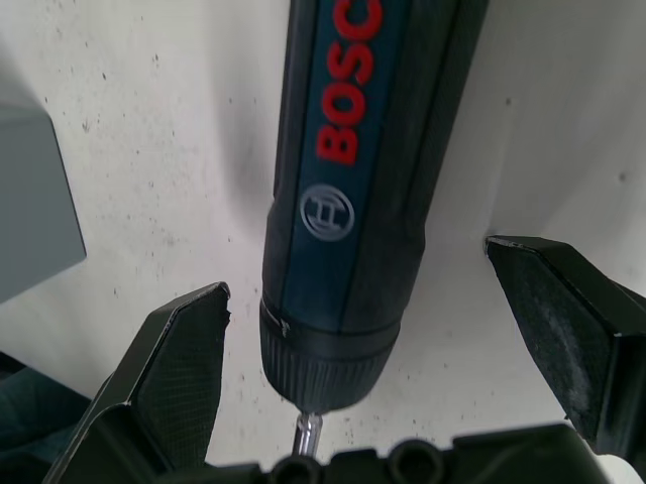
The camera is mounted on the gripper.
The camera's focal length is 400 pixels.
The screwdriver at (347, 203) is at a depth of 73 mm.
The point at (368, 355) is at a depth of 94 mm.
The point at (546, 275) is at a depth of 75 mm.
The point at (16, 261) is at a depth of 191 mm.
